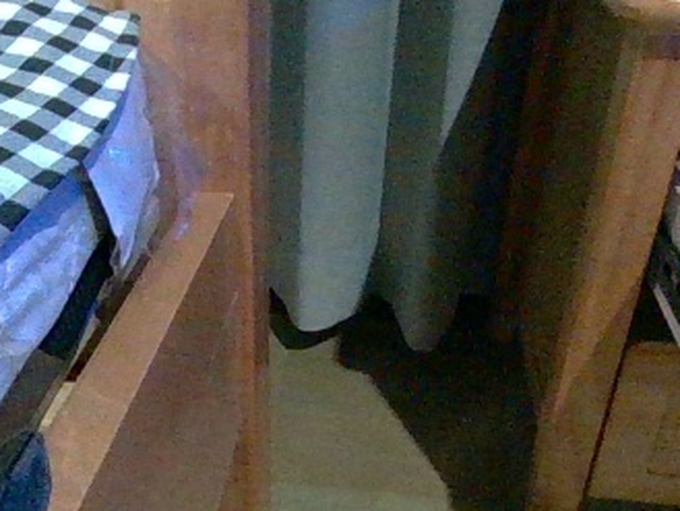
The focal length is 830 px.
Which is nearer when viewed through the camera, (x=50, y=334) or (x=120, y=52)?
(x=50, y=334)

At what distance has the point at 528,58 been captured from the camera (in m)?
0.831

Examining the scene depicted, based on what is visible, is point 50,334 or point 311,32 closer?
point 50,334

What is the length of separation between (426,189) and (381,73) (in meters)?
0.131

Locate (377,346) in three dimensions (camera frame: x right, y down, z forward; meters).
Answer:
(0.043, 0.108, 0.975)

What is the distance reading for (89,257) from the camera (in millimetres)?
313

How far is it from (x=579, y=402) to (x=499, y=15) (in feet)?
1.298

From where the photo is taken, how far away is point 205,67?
39.6 centimetres

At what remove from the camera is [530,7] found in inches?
31.45

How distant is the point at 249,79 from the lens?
40.7 centimetres

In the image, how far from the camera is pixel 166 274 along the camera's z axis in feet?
1.126

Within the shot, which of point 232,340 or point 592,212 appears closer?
point 232,340

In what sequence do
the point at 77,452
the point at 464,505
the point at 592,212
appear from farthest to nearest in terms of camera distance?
the point at 464,505, the point at 592,212, the point at 77,452

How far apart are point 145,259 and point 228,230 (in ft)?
0.170

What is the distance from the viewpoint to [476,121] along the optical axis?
2.743 feet

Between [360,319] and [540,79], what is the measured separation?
1.231ft

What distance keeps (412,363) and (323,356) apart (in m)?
0.102

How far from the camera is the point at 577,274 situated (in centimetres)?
54.1

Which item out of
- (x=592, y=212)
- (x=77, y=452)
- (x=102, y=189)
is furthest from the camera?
(x=592, y=212)

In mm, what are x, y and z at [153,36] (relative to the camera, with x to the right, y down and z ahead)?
(-88, -103, 390)

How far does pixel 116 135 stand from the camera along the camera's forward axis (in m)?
0.326

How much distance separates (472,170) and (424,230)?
81 millimetres

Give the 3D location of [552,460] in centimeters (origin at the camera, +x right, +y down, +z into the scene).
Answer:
(15.8, 15.2, 61.3)
